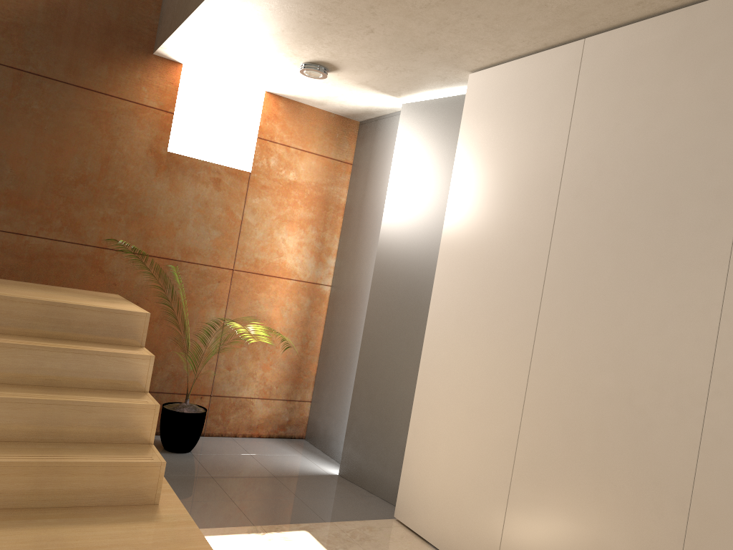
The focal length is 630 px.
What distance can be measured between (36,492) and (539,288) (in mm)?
2207

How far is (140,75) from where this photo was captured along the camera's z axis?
415 centimetres

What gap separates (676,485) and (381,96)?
2984 mm

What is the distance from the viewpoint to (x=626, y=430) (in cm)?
235

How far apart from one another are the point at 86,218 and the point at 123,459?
6.52 ft

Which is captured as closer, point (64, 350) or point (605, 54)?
point (605, 54)

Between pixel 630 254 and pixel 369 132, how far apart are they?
277 centimetres

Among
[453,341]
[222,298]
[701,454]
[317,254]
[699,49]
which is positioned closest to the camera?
[701,454]

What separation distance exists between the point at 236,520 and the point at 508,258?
1.86 metres

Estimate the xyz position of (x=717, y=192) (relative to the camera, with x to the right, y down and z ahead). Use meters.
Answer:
(1.22, -0.29, 2.20)

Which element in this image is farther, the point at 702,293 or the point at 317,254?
the point at 317,254

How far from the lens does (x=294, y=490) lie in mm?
3750

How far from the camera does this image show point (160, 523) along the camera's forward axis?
8.13 feet

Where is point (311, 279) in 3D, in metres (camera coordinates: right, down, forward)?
(-0.43, 0.04, 4.89)

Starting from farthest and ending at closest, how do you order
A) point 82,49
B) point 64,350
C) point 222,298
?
1. point 222,298
2. point 82,49
3. point 64,350

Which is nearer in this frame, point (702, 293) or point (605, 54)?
point (702, 293)

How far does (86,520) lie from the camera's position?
240 centimetres

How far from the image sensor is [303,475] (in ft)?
13.3

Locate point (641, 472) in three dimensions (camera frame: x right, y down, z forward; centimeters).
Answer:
(99, 71, 228)

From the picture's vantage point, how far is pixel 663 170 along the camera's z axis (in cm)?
239

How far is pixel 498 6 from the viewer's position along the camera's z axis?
2.71m

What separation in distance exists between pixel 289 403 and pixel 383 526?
1.71 metres

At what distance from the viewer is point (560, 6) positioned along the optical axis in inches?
103
